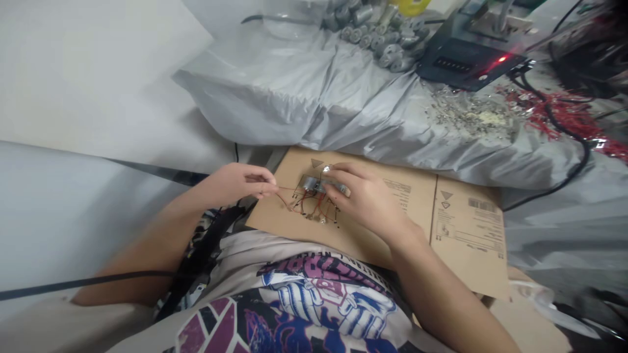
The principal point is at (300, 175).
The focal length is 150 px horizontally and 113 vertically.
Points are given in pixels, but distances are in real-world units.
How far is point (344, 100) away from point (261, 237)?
0.35 metres

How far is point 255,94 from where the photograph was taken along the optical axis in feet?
0.77

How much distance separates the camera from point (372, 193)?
0.20 metres

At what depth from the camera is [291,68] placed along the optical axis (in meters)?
0.25

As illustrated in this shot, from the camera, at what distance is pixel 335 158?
0.36m

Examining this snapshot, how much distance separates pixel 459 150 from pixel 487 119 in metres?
0.08

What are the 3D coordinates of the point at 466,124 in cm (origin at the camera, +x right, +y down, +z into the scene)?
(26.0, -10.6, 24.2)

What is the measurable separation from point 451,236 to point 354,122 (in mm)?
366

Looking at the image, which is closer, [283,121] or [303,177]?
[283,121]

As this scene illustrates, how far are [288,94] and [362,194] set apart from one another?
217mm

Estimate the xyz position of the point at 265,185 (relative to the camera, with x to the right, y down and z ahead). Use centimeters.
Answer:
(-5.6, 2.2, 25.2)

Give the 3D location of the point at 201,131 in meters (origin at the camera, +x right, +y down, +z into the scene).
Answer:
(-0.281, -0.166, 0.438)

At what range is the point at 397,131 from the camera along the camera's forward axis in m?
0.24

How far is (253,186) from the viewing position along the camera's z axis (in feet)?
0.80

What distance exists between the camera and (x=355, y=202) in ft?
0.69

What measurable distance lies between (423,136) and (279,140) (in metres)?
0.24

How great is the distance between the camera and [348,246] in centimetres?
29.2

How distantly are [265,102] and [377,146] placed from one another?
0.735 feet

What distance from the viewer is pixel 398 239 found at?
185 mm
